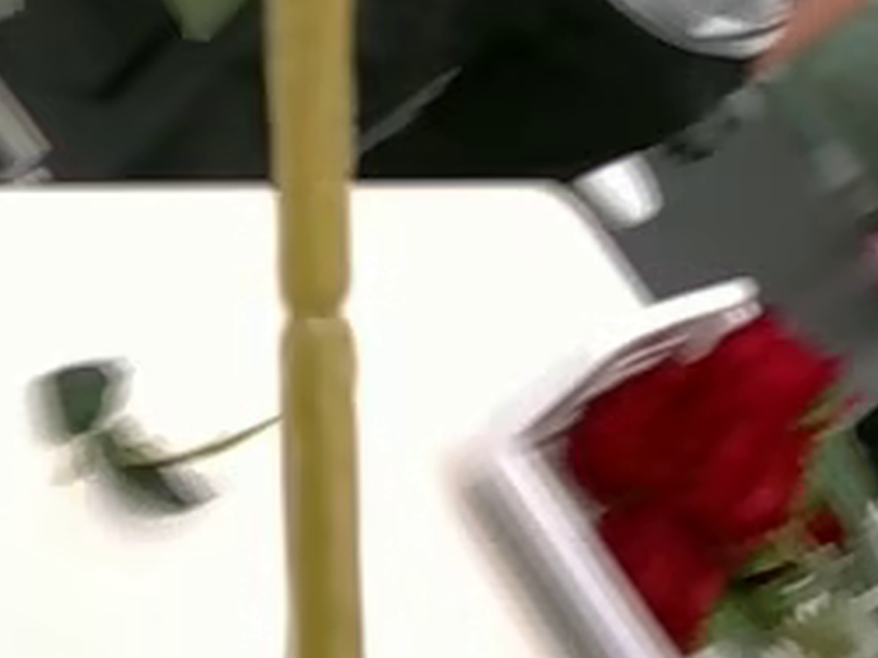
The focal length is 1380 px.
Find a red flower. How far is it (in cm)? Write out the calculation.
Position in the image: (666, 568)
Edges: (630, 508), (707, 616)
Size in the image = sqrt((707 - 630)^2 + (616 - 508)^2) = 133 px
Actual size: about 6.9 cm
Distance = focal length * actual size / size in the image = 1380 * 6.9 / 133 = 71.6 cm
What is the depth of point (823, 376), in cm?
80.5
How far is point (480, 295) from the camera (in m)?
0.927
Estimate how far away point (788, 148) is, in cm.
557.4
